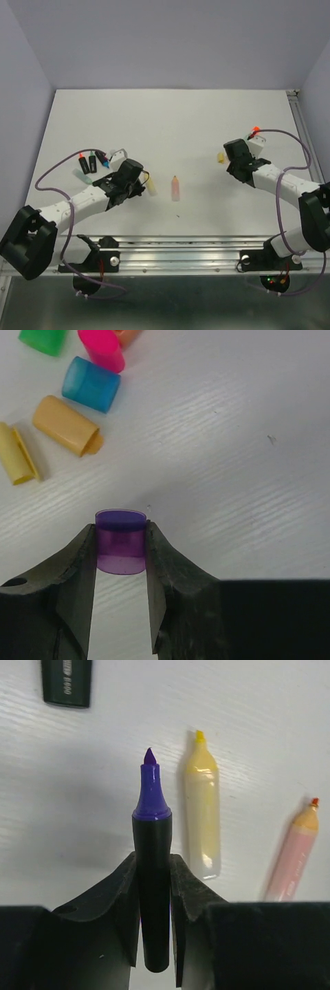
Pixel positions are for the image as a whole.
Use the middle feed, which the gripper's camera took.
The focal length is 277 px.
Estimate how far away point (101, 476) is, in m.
0.189
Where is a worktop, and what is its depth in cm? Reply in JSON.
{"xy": [255, 465], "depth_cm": 18.0}
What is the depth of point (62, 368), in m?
0.184
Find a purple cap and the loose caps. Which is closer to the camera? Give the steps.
Purple cap: pixel (120, 524), depth ≈ 13.2 cm
Loose caps: pixel (65, 425), depth ≈ 17.1 cm
Comparison: 13.2 < 17.1
Closer: purple cap
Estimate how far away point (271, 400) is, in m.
0.175
